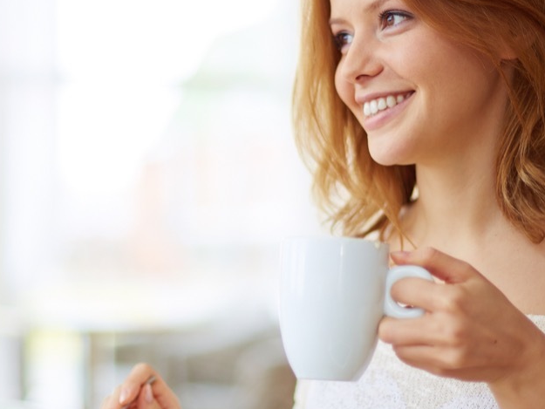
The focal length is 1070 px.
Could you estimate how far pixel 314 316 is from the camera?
904 millimetres

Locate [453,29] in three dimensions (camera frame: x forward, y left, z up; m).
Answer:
(1.32, -0.22, 0.21)

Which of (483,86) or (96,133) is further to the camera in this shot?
(96,133)

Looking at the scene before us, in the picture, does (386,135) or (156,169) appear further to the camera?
(156,169)

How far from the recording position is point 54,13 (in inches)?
239

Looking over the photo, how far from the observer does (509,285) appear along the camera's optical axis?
138cm

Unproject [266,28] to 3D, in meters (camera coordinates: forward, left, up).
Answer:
(6.91, 0.04, 1.14)

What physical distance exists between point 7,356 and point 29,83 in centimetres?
153

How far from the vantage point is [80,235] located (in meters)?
6.46

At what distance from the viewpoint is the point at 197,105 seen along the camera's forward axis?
270 inches

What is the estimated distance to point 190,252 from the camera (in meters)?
6.75

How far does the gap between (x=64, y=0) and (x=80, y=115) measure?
27.2 inches

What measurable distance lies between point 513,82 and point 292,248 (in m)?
0.63

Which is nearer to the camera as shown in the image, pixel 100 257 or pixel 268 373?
pixel 268 373

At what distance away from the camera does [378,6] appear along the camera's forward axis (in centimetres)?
135

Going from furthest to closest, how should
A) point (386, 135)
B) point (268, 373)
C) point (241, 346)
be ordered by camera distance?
point (241, 346) → point (268, 373) → point (386, 135)

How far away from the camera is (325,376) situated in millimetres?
932

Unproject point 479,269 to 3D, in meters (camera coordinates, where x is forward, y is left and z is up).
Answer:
(1.41, -0.27, -0.09)

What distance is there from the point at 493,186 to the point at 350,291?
2.02ft

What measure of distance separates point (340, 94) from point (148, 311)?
17.9 ft

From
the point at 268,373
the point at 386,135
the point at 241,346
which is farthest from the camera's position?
the point at 241,346

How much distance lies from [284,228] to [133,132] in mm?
1123

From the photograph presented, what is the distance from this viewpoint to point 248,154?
6.85 meters
